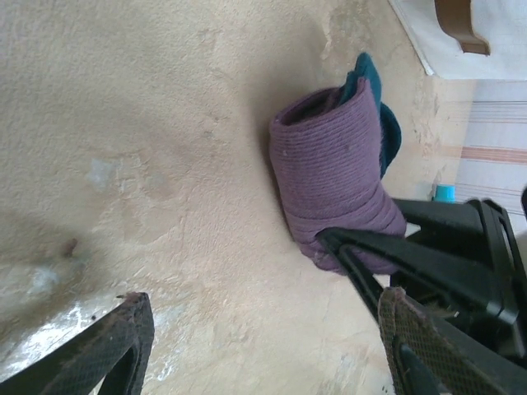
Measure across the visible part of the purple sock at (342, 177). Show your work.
Real size ≈ 4.7 cm
Edges: (280, 193), (380, 168)
Apparent size = √((380 - 280)² + (193 - 168)²) = 103 px
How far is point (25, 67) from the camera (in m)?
0.077
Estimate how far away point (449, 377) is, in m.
0.063
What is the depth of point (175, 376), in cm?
13.4
